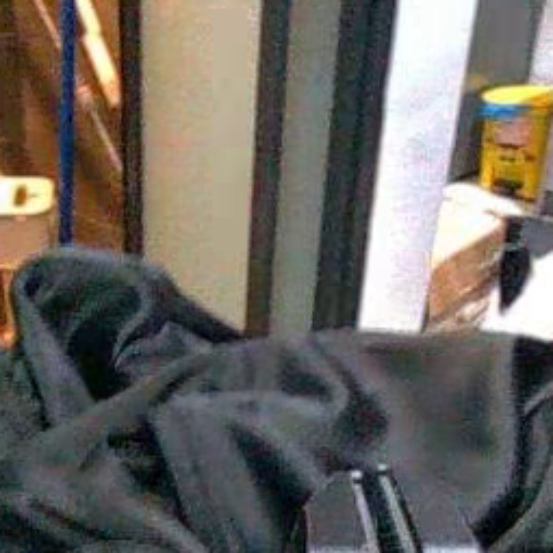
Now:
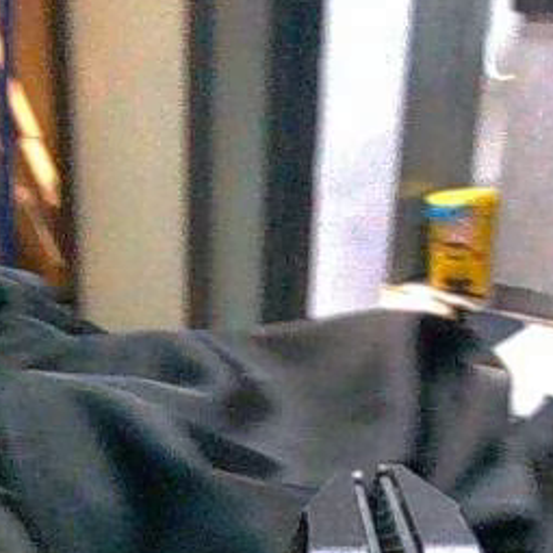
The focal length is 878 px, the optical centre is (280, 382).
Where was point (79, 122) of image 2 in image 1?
[147, 28]
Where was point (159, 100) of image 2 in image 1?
[231, 14]
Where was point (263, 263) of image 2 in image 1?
[326, 181]
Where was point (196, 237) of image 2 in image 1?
[263, 157]
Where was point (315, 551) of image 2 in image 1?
on the gripper
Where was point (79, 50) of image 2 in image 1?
out of view
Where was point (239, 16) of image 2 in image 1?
out of view
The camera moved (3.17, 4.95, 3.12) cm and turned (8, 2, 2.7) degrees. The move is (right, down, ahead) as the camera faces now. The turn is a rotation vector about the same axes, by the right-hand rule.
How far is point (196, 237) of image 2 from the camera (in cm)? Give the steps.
Match in image 1: (263, 157)
Lens distortion: small
Corrected for the turn = (263, 157) rotated by (-8, -2, -2.7) degrees = (226, 285)
Disparity in y = 285 − 237 = 48 px
Pixels from centre = 285 − 382 = -97 px
Depth = (focal length × move down − pixels from centre × move ahead) / disparity = (878 × 4.95 − (-97) × 3.12) / 48 = (4346.1 − (-302.64)) / 48 = 4648.74 / 48 = 96.8 cm
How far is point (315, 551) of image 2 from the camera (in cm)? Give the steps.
Match in image 1: it moves with the camera, so can't triangulate
Estimated depth ≈ 8.4 cm
